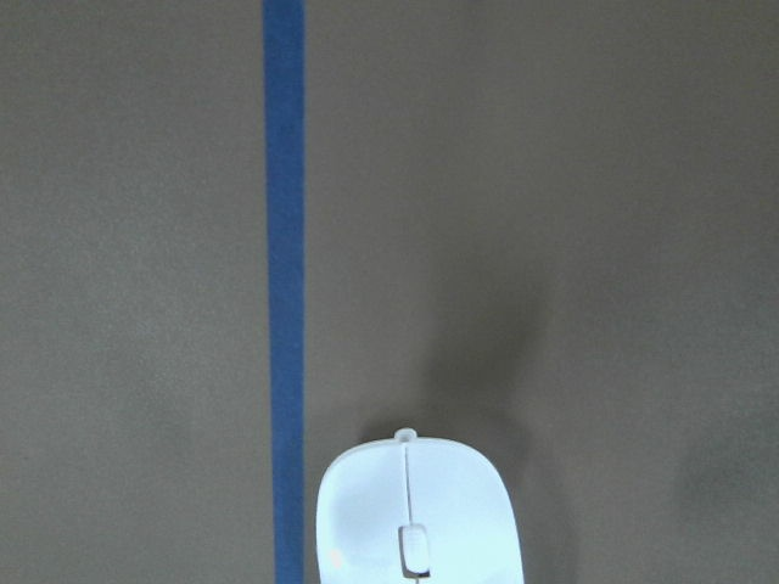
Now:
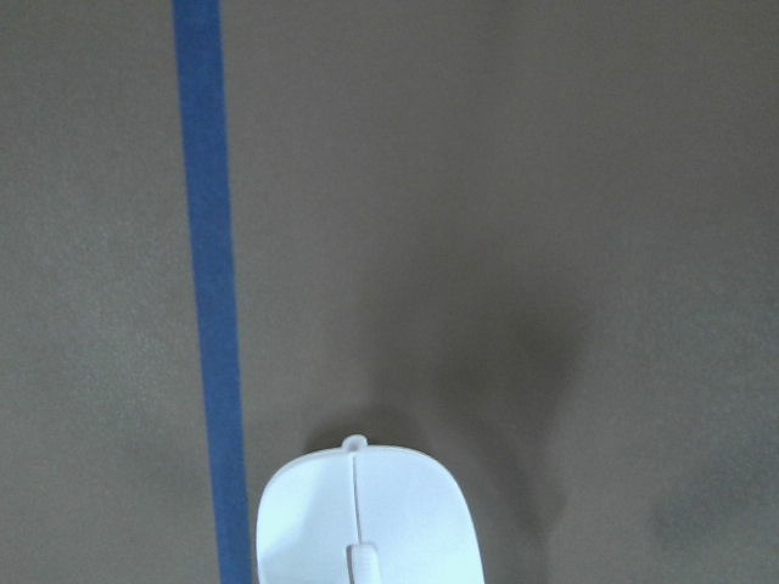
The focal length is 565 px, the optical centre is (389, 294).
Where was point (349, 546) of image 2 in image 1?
[401, 528]
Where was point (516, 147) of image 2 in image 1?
[559, 174]
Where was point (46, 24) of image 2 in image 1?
[155, 63]
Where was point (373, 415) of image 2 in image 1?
[419, 410]
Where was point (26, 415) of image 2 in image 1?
[109, 403]
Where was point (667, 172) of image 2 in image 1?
[694, 197]
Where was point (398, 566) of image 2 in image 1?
[445, 545]
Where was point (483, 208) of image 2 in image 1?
[529, 226]
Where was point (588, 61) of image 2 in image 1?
[625, 100]
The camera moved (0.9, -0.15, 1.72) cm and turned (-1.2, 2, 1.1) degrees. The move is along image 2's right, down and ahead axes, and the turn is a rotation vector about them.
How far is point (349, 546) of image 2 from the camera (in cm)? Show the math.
Match in image 1: (401, 528)
Lens distortion: small
With the camera's turn undone = (401, 528) rotated by (1.2, -2, -1.1) degrees = (386, 514)
Parallax in x = 386 - 349 = 37 px
Pixels from centre = 386 - 389 = -3 px
Depth = (focal length * move right - pixels from centre * move ahead) / parallax = (565 * 0.9 - (-3) * 1.72) / 37 = (508.5 - (-5.16)) / 37 = 513.66 / 37 = 13.9 cm
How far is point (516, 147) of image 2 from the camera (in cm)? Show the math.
Match in image 1: (559, 174)
Lens distortion: small
With the camera's turn undone = (559, 174) rotated by (1.2, -2, -1.1) degrees = (536, 160)
Parallax in x = 536 - 516 = 20 px
Pixels from centre = 536 - 389 = 147 px
Depth = (focal length * move right - pixels from centre * move ahead) / parallax = (565 * 0.9 - 147 * 1.72) / 20 = (508.5 - 252.84) / 20 = 255.66 / 20 = 12.8 cm
